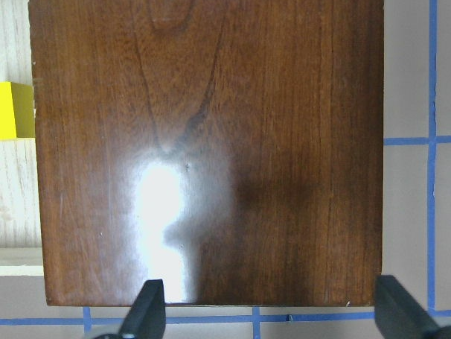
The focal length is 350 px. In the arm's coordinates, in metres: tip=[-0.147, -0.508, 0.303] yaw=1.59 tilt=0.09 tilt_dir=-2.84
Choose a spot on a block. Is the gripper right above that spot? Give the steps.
Block: pixel (16, 109)
Where the gripper would land: (261, 234)
Error right in the picture ≈ -0.213 m
Error up in the picture ≈ 0.104 m
Picture right, in the arm's axes = (cos(yaw), sin(yaw)) = (cos(1.59), sin(1.59)) = (-0.019, 1.000)
Picture up, in the arm's axes = (-sin(yaw), cos(yaw)) = (-1.000, -0.019)
Move = error right * picture right + error up * picture up = -0.213 * (-0.019, 1.000) + 0.104 * (-1.000, -0.019) = (-0.100, -0.215) m
Target = tip + move = (-0.147, -0.508) + (-0.100, -0.215) = (-0.247, -0.723) m
Length of the move = sqrt((-0.100)^2 + (-0.215)^2) = 0.237 m
Lined up (within 0.02 m)? 0.237 >= 0.02, so no
